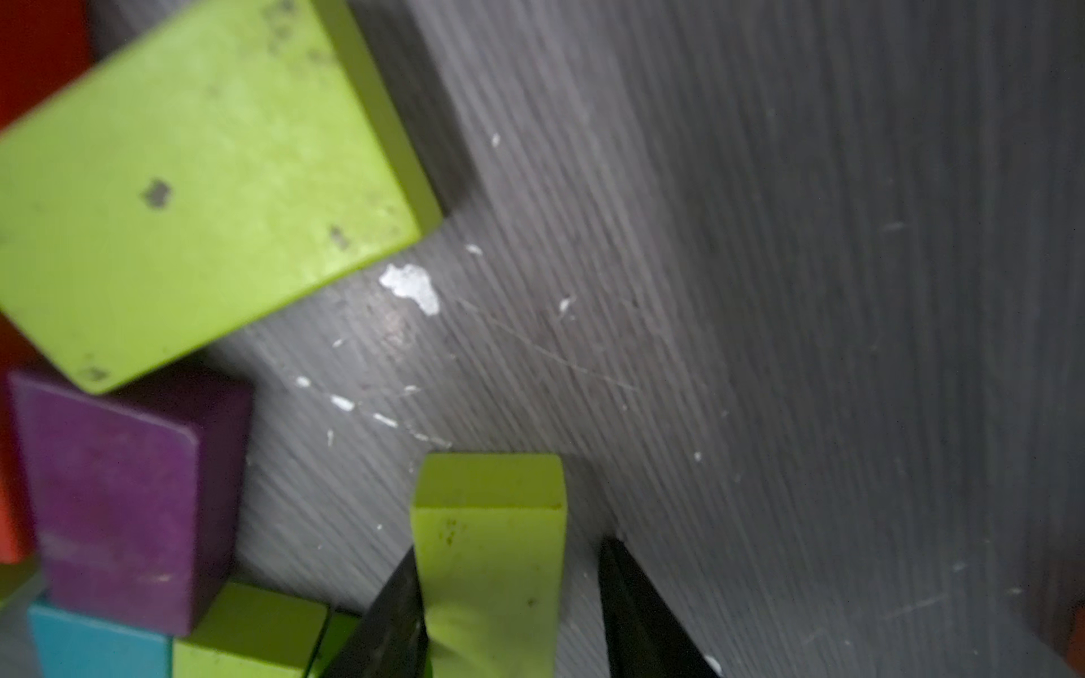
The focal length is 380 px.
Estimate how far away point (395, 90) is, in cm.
5.5
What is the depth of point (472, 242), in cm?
6.4
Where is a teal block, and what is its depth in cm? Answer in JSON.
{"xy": [85, 646], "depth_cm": 8.8}
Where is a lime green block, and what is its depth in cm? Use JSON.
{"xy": [487, 509], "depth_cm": 7.0}
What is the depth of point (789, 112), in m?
0.056
